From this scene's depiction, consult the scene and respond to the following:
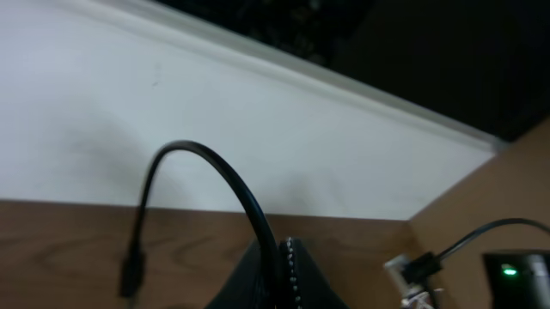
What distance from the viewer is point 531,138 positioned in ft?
2.39

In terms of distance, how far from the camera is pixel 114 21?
12.28 inches

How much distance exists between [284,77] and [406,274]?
0.31 meters

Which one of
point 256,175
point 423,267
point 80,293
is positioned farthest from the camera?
point 256,175

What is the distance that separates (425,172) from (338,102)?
43.8 centimetres

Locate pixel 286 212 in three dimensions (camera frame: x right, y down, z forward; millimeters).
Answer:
(24, 150, 734)

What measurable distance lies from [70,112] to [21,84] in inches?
2.24

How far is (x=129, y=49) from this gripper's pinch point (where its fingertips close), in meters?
0.34

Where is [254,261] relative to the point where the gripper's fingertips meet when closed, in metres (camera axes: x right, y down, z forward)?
(-0.005, -0.005, -0.019)

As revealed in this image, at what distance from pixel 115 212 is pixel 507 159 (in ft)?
3.22

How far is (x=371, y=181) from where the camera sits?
28.75 inches

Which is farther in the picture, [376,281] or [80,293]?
[376,281]

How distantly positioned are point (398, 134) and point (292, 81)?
302mm

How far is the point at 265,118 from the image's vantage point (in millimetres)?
473

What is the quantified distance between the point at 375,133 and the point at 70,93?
1.723 ft

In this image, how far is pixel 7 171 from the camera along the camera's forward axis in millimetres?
419

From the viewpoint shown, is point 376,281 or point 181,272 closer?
point 181,272

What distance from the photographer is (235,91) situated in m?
0.42

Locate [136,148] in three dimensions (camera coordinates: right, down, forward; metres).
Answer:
(-0.229, -0.010, 0.450)

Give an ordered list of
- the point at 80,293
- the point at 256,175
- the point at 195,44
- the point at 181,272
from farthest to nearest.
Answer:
the point at 256,175 > the point at 181,272 > the point at 80,293 > the point at 195,44

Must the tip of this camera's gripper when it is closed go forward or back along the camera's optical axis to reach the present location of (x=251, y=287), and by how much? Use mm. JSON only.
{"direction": "back", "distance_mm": 32}

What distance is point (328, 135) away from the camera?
1.798 feet

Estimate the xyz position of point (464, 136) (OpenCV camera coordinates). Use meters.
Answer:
(0.471, -0.046, 0.697)

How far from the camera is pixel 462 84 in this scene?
24.63 inches

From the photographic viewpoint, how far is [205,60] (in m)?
0.37

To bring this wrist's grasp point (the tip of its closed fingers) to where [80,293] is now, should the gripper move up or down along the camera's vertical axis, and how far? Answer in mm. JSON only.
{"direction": "down", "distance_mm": 176}
